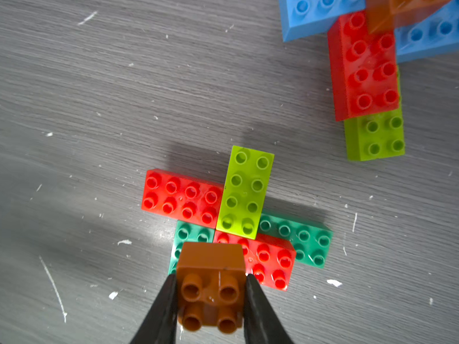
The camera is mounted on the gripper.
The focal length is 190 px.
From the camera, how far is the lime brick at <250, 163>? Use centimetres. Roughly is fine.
It's 15 centimetres away.
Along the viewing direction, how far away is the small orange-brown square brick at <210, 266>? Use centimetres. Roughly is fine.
Close to 8 centimetres.
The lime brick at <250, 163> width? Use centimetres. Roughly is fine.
Best guess: 3 centimetres.
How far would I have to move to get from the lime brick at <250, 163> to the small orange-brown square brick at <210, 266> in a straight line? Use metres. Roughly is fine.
0.08 metres
